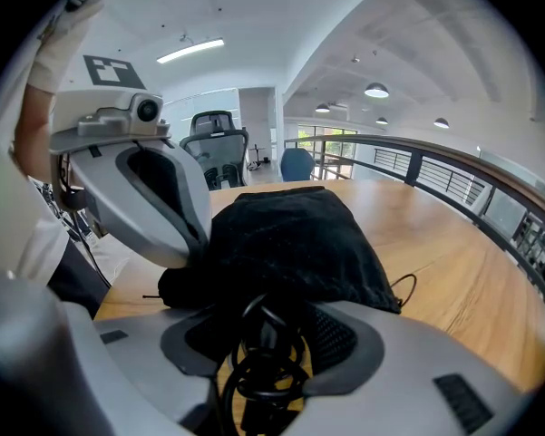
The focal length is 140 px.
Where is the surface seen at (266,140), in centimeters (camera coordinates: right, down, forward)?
(-23.1, -282.6, 461.4)

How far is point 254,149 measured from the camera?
4.725 meters

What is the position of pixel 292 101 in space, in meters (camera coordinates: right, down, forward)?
(0.718, -4.292, 4.220)

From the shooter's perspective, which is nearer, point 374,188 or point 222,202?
point 222,202

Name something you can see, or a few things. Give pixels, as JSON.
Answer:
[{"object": "coiled black cord", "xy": [265, 383]}, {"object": "hair dryer", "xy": [256, 338]}]

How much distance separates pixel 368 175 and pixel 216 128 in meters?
5.832

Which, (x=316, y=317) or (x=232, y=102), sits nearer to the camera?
(x=316, y=317)

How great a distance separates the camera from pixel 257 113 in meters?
4.010

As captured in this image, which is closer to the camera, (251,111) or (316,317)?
(316,317)

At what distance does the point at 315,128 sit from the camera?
502.1cm

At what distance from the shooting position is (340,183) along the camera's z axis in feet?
1.564

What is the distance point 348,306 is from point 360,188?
484mm

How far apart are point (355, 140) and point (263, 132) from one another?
4.333m

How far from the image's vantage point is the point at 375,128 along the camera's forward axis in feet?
15.320

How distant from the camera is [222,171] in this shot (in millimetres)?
1064

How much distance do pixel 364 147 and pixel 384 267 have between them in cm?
772.8

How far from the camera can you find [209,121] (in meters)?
0.783

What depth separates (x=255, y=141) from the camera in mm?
4628
